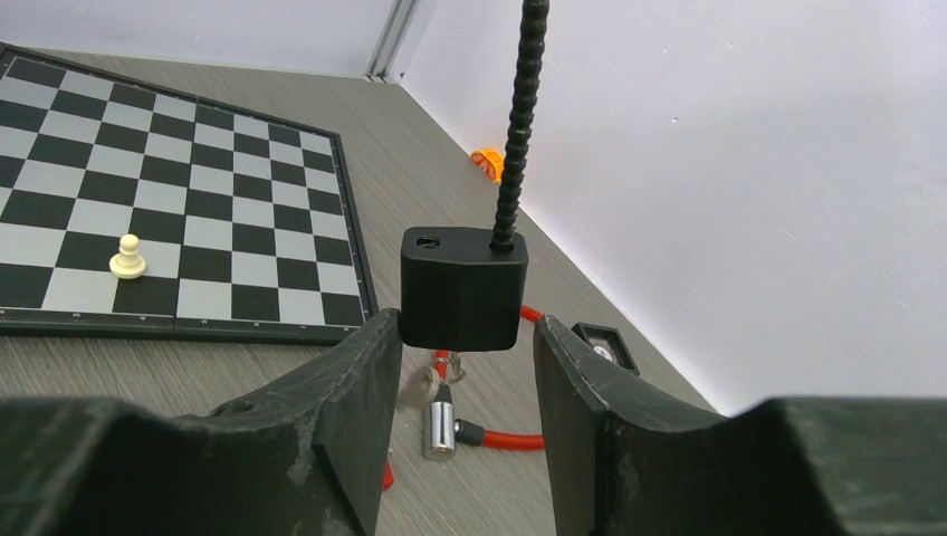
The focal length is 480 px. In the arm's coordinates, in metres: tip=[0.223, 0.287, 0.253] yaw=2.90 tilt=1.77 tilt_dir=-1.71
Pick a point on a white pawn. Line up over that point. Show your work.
White pawn: pixel (126, 265)
Going straight down, the gripper lands at: (466, 323)
Offset right in the image: about -0.171 m
Offset up in the image: about 0.159 m
Image right, in the arm's axes = (cos(yaw), sin(yaw)) = (cos(2.90), sin(2.90)) = (-0.971, 0.239)
Image up, in the arm's axes = (-sin(yaw), cos(yaw)) = (-0.239, -0.971)
Move = offset right * image right + offset up * image up = -0.171 * (-0.971, 0.239) + 0.159 * (-0.239, -0.971) = (0.128, -0.195) m
Goal = tip + move = (0.223, 0.287) + (0.128, -0.195) = (0.351, 0.092) m
Distance to move = sqrt(0.128^2 + (-0.195)^2) = 0.233 m
Lined up already (within 0.02 m)? 0.233 >= 0.02, so no
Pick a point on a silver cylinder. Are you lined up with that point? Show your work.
Silver cylinder: pixel (439, 419)
Going straight down, the gripper lands at: (466, 323)
Offset right in the image: about 0.080 m, after correcting for the viewing angle (in raw pixels, the point is left of the landing spot)
Offset up in the image: about 0.124 m, after correcting for the viewing angle (in raw pixels, the point is below the landing spot)
Image right, in the arm's axes = (cos(yaw), sin(yaw)) = (cos(2.90), sin(2.90)) = (-0.971, 0.239)
Image up, in the arm's axes = (-sin(yaw), cos(yaw)) = (-0.239, -0.971)
Move = offset right * image right + offset up * image up = 0.080 * (-0.971, 0.239) + 0.124 * (-0.239, -0.971) = (-0.107, -0.101) m
Goal = tip + move = (0.223, 0.287) + (-0.107, -0.101) = (0.116, 0.186) m
Distance to move = sqrt((-0.107)^2 + (-0.101)^2) = 0.147 m
Lined up (within 0.02 m)? 0.147 >= 0.02, so no
